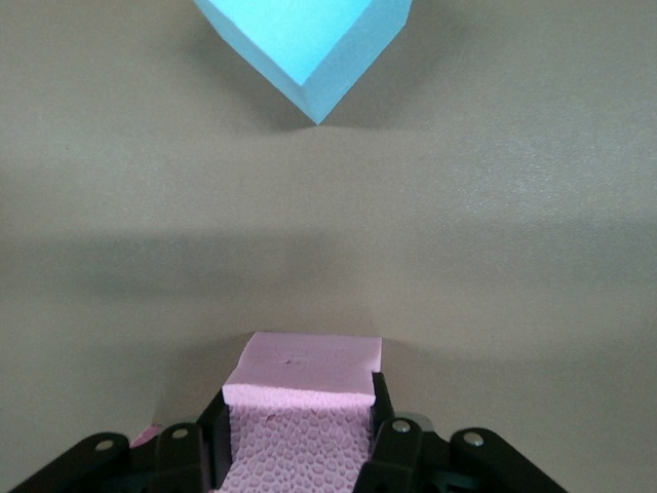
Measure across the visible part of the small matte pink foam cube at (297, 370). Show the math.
Actual span ≈ 4.9 cm
Edge pixels: (236, 368), (370, 374)
Span in pixels = √((370 - 236)² + (374 - 368)²) = 134 px
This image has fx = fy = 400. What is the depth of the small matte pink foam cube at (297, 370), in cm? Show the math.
Depth = focal length · actual span / span in pixels = 400 · 4.9 / 134 = 14.6 cm
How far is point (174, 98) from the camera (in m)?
0.184
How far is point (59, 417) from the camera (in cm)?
20.2
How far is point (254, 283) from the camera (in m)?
0.187
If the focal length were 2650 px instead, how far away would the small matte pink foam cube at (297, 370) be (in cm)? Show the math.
Depth = focal length · actual span / span in pixels = 2650 · 4.9 / 134 = 96.9 cm
